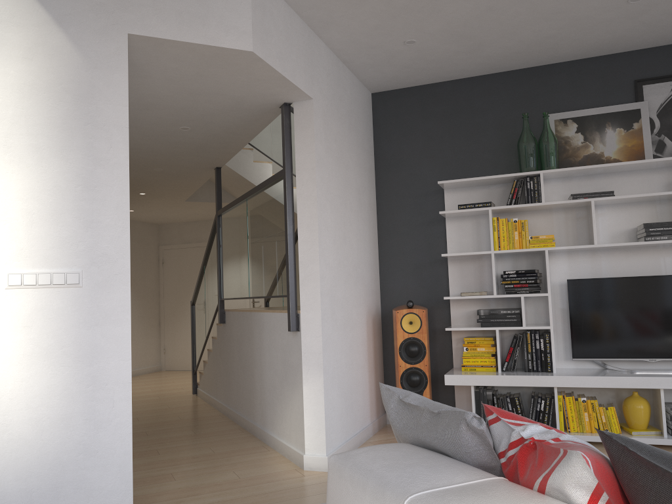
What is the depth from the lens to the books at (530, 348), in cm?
460.8
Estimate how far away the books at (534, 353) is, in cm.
460.0
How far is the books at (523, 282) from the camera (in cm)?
465.4
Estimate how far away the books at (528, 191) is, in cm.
467.1
